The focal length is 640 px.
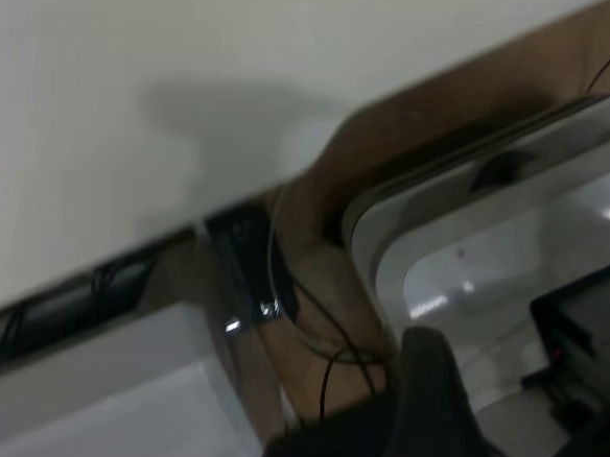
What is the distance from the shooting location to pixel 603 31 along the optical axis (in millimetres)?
1154

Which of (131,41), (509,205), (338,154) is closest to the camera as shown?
(131,41)

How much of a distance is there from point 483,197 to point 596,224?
5.11 inches

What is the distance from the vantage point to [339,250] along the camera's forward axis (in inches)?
47.42

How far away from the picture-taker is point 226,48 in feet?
1.21

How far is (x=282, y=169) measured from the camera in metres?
0.39

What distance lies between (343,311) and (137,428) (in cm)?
73.0

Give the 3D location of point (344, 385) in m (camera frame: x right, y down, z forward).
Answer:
(0.078, 0.315, 1.280)

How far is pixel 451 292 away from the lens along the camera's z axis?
72.2 centimetres

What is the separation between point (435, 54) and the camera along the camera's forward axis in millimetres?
381

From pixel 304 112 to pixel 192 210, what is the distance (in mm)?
90

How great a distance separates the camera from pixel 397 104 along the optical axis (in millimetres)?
1131

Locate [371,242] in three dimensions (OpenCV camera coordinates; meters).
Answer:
(0.087, 0.019, 0.834)

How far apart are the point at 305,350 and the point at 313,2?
37.78 inches

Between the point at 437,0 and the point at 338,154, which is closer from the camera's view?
the point at 437,0

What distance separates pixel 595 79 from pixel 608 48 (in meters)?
0.06

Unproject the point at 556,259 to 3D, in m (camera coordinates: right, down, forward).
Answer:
(0.284, 0.035, 0.724)

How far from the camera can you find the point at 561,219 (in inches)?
27.93

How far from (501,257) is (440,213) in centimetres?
8.6

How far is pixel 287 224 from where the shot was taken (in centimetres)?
117.9

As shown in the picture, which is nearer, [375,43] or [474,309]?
[375,43]

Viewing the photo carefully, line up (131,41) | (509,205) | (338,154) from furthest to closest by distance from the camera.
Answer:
(338,154), (509,205), (131,41)

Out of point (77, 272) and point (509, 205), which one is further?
point (509, 205)
